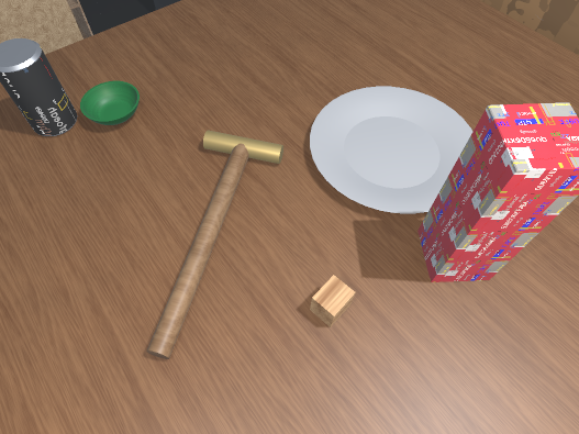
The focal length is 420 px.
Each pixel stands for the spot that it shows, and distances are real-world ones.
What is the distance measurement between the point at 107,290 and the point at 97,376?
9.6 cm

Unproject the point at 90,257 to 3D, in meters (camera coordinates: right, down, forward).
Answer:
(-0.244, 0.050, 0.501)

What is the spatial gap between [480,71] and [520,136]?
42.3cm

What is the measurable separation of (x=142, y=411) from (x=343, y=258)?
10.84 inches

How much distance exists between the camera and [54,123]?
1.921 feet

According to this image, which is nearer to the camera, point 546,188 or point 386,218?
point 546,188

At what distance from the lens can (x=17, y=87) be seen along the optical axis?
0.524 meters

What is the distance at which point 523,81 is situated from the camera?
689mm

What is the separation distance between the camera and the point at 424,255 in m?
0.511

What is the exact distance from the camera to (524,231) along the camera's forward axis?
1.316 ft

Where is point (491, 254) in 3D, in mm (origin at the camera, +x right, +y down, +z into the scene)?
(208, 39, 439)

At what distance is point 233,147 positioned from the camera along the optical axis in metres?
0.574

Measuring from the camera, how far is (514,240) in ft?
1.362

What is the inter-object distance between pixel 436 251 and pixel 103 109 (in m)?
0.519

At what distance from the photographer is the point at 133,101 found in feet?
2.073

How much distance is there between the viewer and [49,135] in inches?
23.59

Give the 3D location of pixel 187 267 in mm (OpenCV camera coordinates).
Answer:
(-116, 58, 470)

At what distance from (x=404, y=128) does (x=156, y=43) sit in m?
0.452

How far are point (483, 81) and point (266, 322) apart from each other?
0.526 metres
